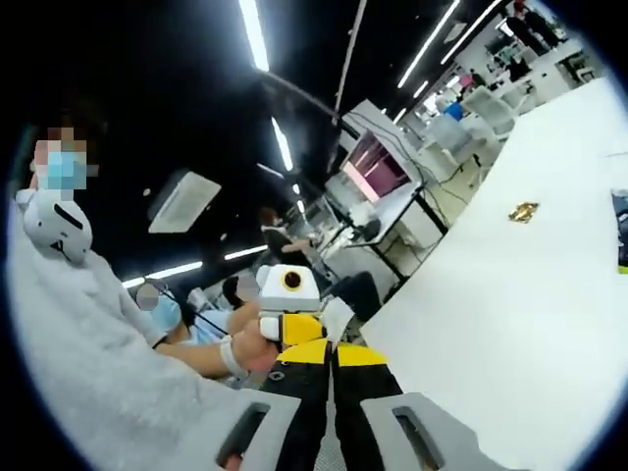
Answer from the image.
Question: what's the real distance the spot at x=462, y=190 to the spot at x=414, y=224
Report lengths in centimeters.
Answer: 113.6 centimeters

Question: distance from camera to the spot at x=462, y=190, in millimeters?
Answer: 2262 millimeters

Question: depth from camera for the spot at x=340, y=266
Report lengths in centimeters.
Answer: 178.9 centimeters

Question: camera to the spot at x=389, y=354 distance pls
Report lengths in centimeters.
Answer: 33.0 centimeters

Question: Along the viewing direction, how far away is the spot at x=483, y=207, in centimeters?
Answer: 42.3 centimeters

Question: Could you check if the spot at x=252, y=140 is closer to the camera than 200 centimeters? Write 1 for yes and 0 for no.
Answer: 0

